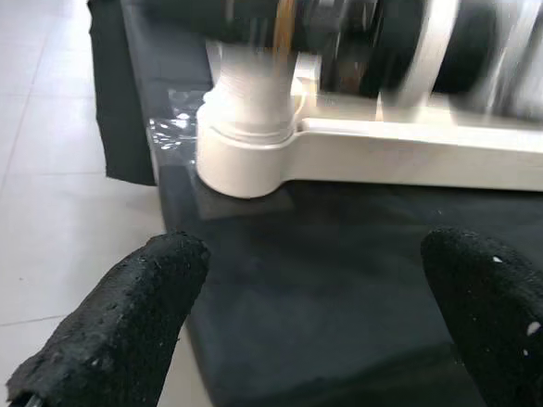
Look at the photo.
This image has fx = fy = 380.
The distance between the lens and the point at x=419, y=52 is 14 cm.
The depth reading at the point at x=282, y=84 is 21 cm.
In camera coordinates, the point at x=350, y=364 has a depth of 19 cm.
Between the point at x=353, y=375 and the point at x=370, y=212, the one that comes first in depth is the point at x=353, y=375.
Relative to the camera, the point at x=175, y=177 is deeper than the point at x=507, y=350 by 20 cm.
